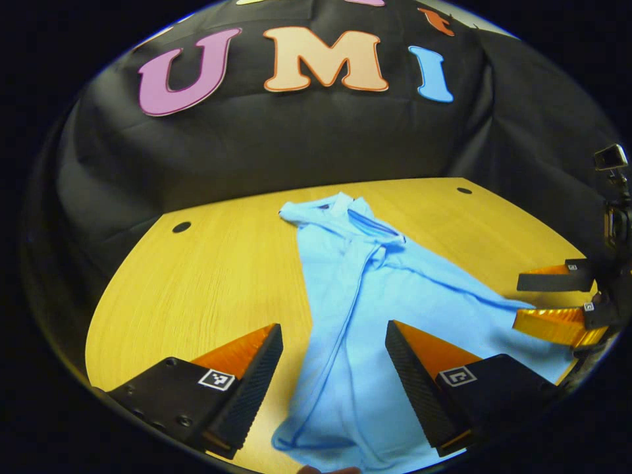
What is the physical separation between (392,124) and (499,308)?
56.2 cm

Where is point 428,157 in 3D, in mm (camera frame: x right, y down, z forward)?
(360, -296, 567)

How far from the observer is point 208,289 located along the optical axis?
26.4 centimetres

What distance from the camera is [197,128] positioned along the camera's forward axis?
414 millimetres

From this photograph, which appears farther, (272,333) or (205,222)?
(205,222)

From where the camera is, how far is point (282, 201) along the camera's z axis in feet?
1.70

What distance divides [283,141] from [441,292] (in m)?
0.51

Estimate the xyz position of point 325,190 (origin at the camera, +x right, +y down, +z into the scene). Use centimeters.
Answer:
(2.5, -14.4, 56.1)

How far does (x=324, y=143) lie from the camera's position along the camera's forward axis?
0.51 metres

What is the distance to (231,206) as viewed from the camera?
52.4 centimetres

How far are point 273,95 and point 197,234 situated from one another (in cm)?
41.6

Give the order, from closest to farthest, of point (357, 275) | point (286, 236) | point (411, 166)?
point (357, 275)
point (286, 236)
point (411, 166)

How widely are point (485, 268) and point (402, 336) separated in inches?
9.68

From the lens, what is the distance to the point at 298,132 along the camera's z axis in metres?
0.48

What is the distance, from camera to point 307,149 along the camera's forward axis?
1.670 ft

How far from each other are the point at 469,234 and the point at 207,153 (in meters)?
0.64

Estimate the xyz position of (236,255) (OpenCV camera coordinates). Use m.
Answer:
(-0.132, 0.035, 0.332)

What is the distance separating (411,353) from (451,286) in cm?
17.5

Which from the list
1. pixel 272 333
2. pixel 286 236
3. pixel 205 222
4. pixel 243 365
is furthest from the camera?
pixel 205 222

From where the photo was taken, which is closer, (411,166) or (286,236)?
(286,236)

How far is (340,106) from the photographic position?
1.462ft

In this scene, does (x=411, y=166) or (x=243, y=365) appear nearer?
(x=243, y=365)

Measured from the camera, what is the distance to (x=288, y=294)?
253 mm
